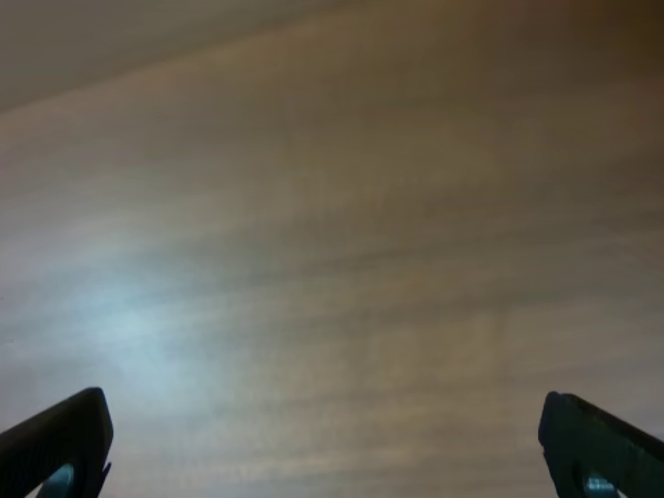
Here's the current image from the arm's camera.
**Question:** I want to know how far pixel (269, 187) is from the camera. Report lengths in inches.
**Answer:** 15.3

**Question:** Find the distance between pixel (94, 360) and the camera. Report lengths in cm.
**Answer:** 40.0

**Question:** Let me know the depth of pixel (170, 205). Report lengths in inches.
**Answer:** 16.0

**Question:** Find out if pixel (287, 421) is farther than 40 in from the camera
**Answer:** no

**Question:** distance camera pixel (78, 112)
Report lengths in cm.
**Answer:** 43.8

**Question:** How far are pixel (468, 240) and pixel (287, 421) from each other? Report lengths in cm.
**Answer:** 20.4

